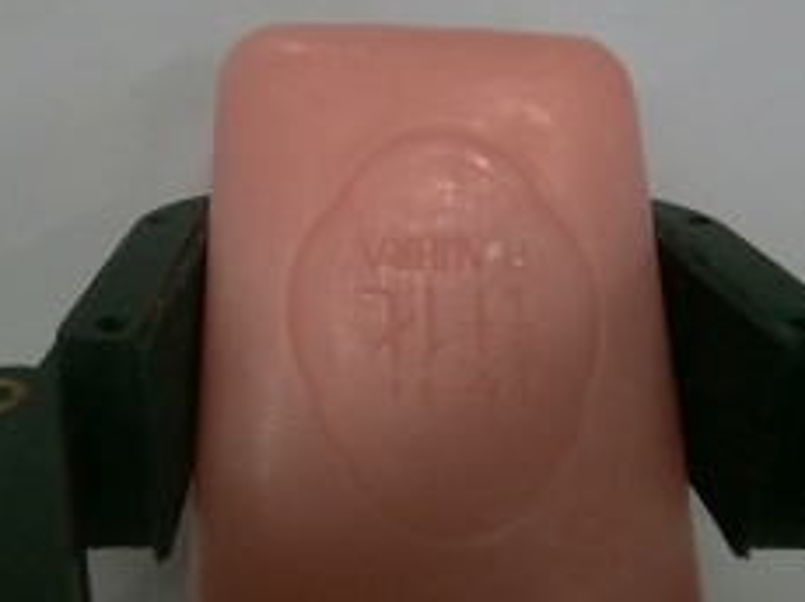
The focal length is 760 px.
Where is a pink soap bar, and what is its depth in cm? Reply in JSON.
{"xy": [439, 463], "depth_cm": 6.9}
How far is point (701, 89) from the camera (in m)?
0.124
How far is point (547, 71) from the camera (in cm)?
8.2
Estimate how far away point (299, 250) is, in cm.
7.3
